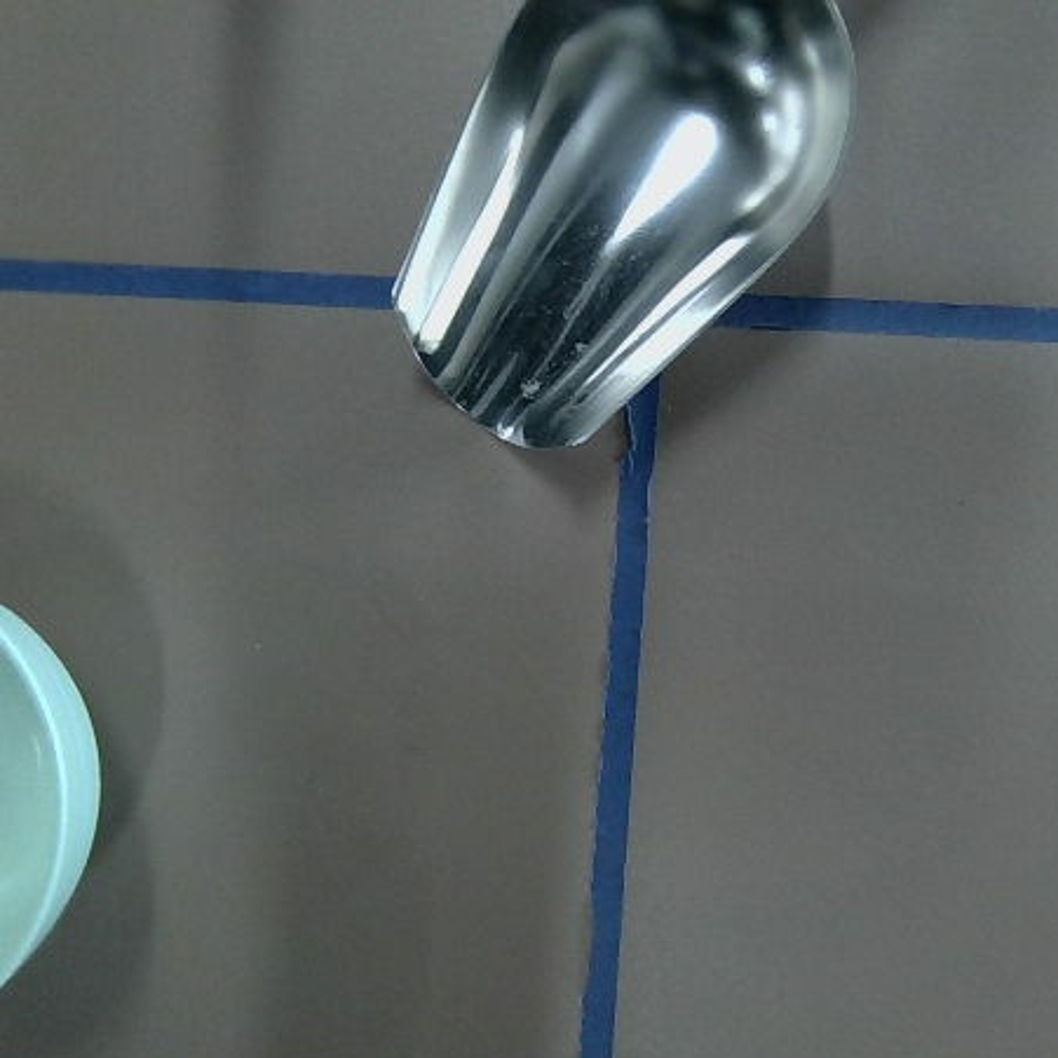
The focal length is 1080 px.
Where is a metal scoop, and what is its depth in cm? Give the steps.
Position in the image: (636, 191)
Edge pixels: (463, 129), (771, 266)
Apparent size = √((771 - 463)² + (266 - 129)²) = 337 px
Physical size ≈ 9.3 cm
Distance = focal length × physical size / apparent size = 1080 × 9.3 / 337 = 29.8 cm
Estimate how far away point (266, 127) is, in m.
0.336
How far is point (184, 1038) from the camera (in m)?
0.336
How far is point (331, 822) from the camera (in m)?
0.333
